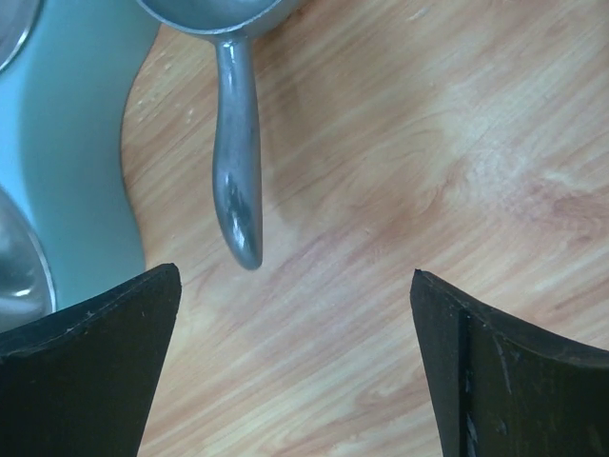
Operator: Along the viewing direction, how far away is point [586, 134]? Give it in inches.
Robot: 6.7 in
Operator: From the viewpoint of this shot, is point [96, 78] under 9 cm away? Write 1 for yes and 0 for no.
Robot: 0
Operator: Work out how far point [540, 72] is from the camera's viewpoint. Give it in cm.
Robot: 16.7 cm
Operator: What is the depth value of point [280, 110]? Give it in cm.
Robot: 19.5 cm
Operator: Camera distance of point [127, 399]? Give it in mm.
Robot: 108 mm
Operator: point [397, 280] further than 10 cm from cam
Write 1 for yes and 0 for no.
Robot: 1
